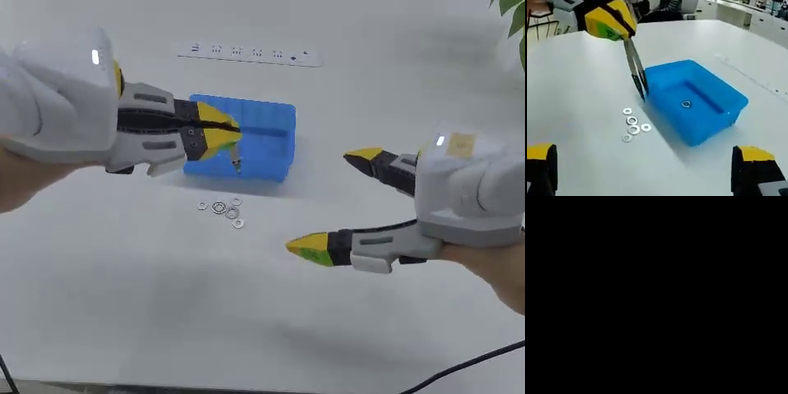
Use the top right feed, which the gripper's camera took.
### What's the distance from my viewpoint to the spot at (550, 67), in cm? Answer in JSON.
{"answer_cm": 38.5}

### Please compare the spot at (578, 138) and the container at (708, 108) and say which is nearer to the camera. Answer in JSON.
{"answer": "spot at (578, 138)"}

### camera to the spot at (735, 78) longer than camera to the spot at (601, 155)? Answer in JSON.
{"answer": true}

